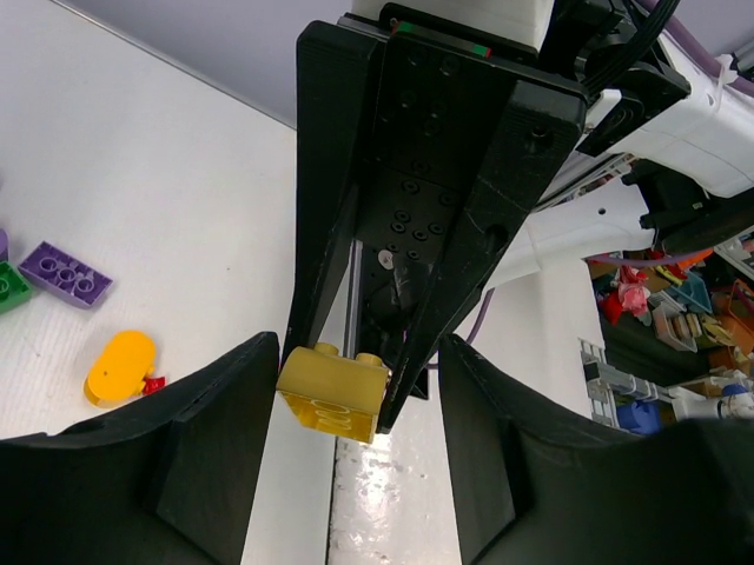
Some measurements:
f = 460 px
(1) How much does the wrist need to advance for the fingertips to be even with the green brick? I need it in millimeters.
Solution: 145
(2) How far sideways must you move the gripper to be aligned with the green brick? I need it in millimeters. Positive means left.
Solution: 281
